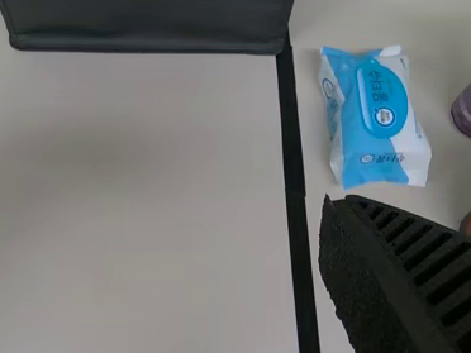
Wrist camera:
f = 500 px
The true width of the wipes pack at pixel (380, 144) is 0.07 meters.
